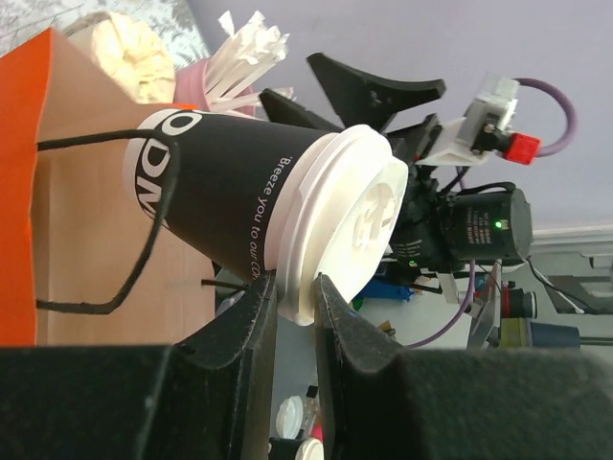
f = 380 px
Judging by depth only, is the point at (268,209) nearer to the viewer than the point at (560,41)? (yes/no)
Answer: yes
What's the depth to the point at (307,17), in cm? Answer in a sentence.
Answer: The point at (307,17) appears at a camera distance of 63.8 cm.
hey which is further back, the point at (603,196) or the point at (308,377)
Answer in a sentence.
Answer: Of the point at (603,196) and the point at (308,377), the one with the larger depth is the point at (308,377).
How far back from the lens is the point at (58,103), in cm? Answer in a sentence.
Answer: From the lens, the point at (58,103) is about 20.4 cm away.
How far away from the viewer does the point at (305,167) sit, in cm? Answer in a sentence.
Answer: Along the camera's viewing axis, the point at (305,167) is 13.6 cm out.
